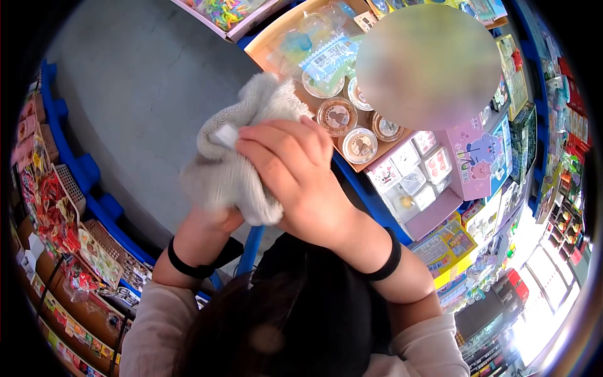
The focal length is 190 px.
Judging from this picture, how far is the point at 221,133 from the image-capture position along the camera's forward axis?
156mm

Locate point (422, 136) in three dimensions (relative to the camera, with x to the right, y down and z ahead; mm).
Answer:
(233, -114, 311)

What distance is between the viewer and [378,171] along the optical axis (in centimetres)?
34.6

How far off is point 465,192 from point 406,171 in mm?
190

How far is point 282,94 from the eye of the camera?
0.17 metres

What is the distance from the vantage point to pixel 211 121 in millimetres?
174

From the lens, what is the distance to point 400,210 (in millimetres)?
433

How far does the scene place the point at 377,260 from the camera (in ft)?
0.65

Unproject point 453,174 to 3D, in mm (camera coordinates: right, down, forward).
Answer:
(343, -46, 338)

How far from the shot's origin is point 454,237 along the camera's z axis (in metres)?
0.45

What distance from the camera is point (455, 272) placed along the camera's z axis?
424 millimetres

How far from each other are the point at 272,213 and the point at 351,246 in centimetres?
9.3

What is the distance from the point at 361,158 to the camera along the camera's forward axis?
31.0 centimetres

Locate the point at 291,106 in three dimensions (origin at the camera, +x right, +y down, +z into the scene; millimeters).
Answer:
(-11, -89, 179)
